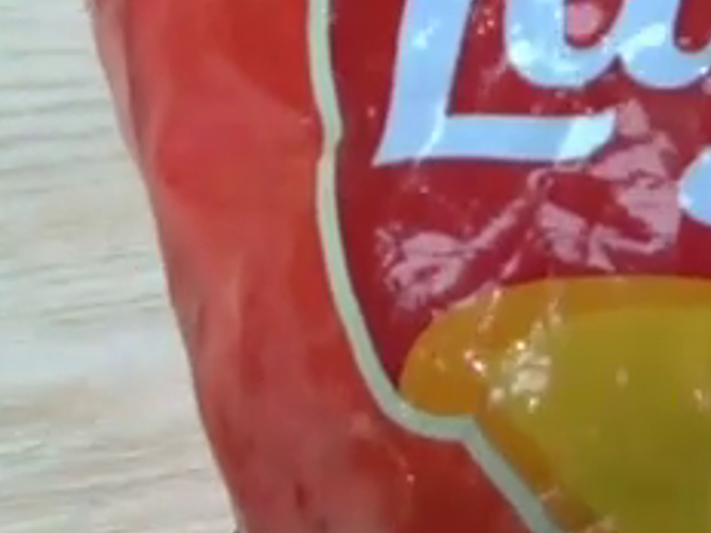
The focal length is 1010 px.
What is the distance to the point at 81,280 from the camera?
210 mm

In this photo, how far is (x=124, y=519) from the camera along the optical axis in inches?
8.05

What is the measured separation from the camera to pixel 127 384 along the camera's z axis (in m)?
0.207

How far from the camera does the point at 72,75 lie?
0.213 meters

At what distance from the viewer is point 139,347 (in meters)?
0.208

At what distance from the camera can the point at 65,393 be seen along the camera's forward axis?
208 mm
